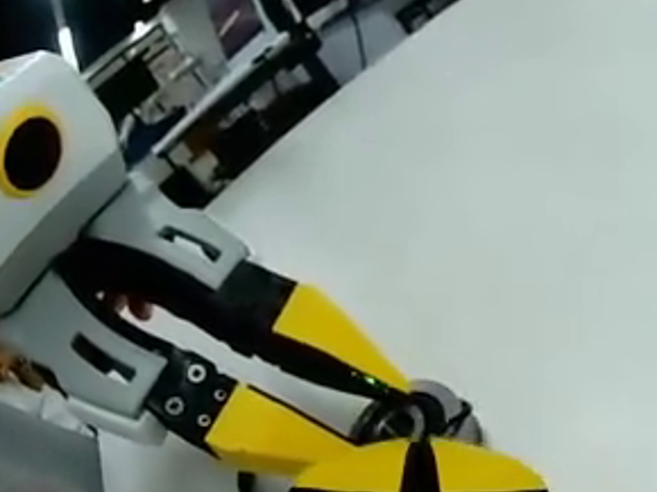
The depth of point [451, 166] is 11 in.
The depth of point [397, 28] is 77 in.
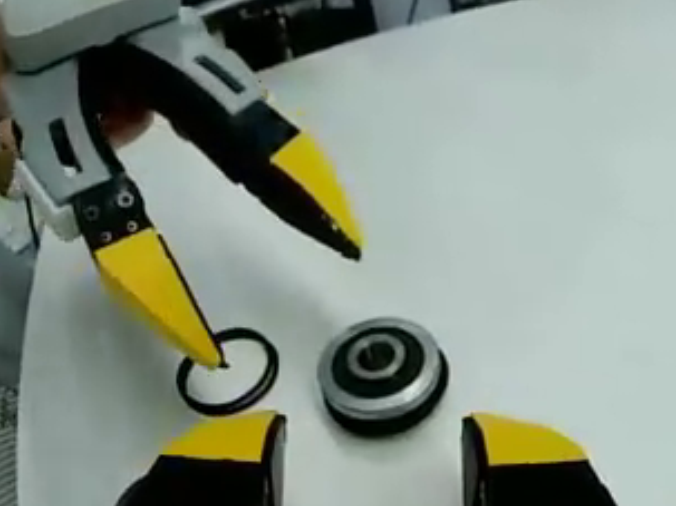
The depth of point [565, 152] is 11 in.
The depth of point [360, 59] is 21 in.
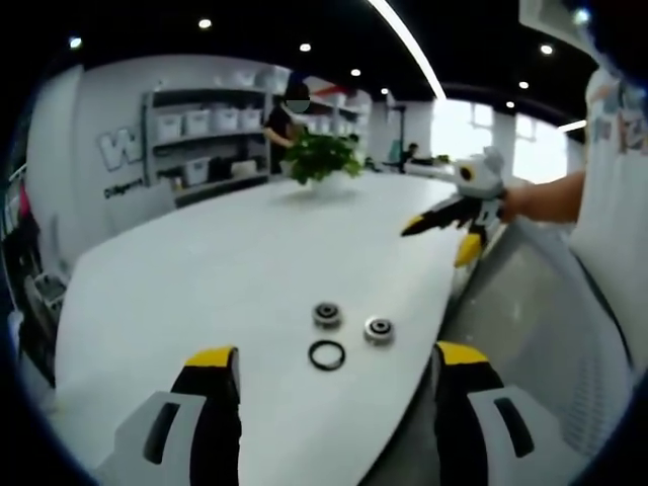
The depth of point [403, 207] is 33 in.
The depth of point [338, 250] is 20 in.
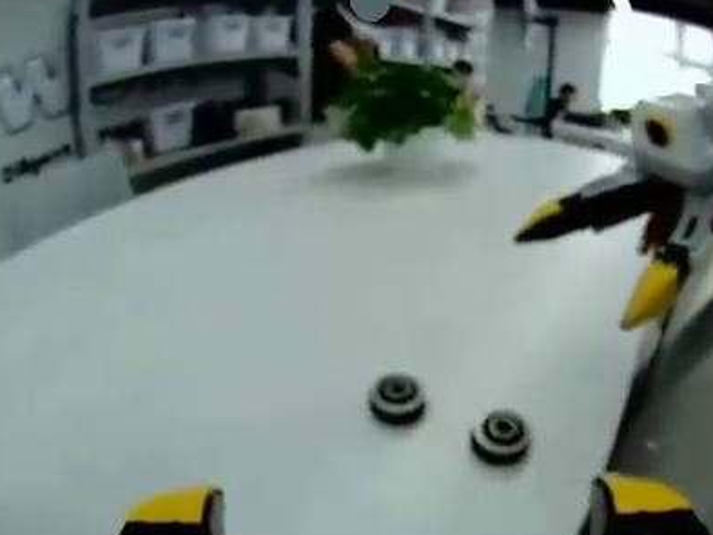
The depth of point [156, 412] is 11 in.
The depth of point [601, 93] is 147 in.
